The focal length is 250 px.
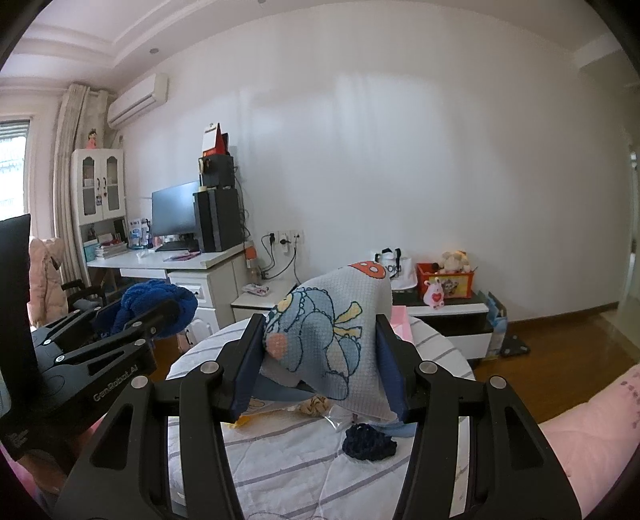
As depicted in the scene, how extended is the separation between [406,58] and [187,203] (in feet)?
6.978

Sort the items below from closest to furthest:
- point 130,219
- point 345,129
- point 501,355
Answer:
point 501,355, point 345,129, point 130,219

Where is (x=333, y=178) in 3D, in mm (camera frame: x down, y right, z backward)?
(-574, 115, -1710)

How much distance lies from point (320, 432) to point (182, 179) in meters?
2.392

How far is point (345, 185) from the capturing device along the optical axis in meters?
1.702

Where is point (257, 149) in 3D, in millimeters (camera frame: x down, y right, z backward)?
(-860, -475, -1784)

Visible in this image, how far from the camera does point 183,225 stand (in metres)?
1.850

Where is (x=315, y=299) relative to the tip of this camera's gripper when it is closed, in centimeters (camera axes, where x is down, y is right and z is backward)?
(-1.8, -0.2, 1.8)

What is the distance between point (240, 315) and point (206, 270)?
14.82 inches

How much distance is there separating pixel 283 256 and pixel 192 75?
2104 mm

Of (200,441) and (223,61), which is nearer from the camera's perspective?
(200,441)

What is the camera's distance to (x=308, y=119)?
1.646 m

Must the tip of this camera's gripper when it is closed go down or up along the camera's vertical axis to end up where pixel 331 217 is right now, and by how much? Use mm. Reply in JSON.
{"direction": "up", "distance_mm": 335}

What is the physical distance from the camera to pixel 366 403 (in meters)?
0.093

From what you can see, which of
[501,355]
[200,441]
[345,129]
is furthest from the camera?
[345,129]

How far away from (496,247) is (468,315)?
808 mm

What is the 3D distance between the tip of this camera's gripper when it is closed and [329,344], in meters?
0.028

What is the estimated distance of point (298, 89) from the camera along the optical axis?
160.4cm

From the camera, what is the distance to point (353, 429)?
24.8cm

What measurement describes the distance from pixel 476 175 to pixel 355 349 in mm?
1906

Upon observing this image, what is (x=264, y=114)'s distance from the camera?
5.606 ft

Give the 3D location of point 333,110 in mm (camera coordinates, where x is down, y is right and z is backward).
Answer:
(-1094, 124, -1592)

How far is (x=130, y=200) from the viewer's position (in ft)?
7.430

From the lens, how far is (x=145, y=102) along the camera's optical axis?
70.52 inches

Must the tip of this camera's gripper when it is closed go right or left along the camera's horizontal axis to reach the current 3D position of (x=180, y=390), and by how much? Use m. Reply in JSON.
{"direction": "left", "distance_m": 0.042}

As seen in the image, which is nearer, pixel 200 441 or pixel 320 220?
pixel 200 441

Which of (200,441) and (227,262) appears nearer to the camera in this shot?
(200,441)
